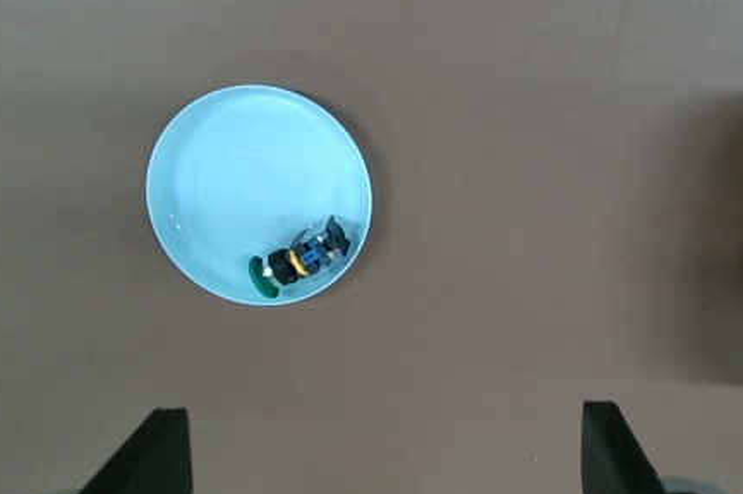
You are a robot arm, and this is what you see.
Prompt: left shift needed to align gripper with the green cap near column 261, row 278? Answer yes or no.
Response: Yes

Prompt: For this image, determine the depth of the green cap near column 261, row 278. Roughly is fine. Reply in plain English.
Response: Roughly 535 mm.

